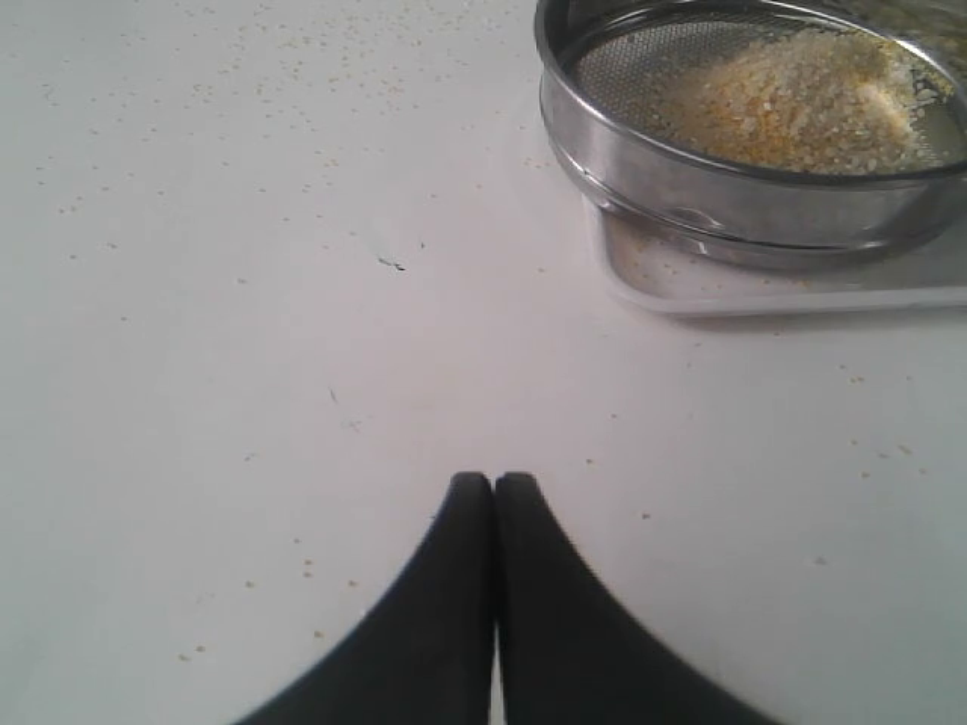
Which direction, left or right, aligns the end effector with the white tray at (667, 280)? Use a full sentence.
Answer:
Aligning the TCP with the white tray requires a shift to the right.
how much left or right till im lined up with the sieve
Give it in mm. Roughly is fine. Use a full sentence.
Answer:
The lateral offset of the sieve from the gripper fingertips is 66 mm to the right.
How far forward of the tool tip is the sieve, along the tool axis (mm)? Roughly is fine. Use a full sentence.
Answer:
Moving straight along its axis, the tool tip reaches the level of the sieve after 309 mm.
If the end effector travels 120 mm straight along where it's pointed, does it stop short of the white tray? (Y/N)
Answer:
Y
